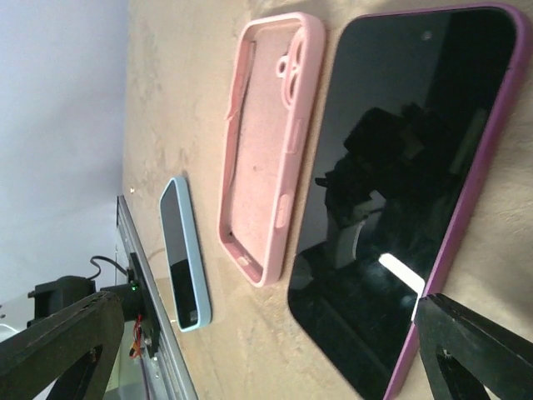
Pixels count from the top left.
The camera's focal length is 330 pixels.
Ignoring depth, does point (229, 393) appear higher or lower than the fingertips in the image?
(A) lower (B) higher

A

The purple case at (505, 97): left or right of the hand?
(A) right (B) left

A

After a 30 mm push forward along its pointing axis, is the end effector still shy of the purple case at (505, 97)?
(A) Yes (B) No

B

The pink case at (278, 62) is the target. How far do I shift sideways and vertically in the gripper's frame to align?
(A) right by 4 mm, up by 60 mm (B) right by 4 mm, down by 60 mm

A

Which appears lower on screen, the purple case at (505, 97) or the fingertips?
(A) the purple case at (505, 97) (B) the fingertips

B

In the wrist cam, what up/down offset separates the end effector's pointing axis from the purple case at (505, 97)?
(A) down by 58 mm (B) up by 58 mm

B

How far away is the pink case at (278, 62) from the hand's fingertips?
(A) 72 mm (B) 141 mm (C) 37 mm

B

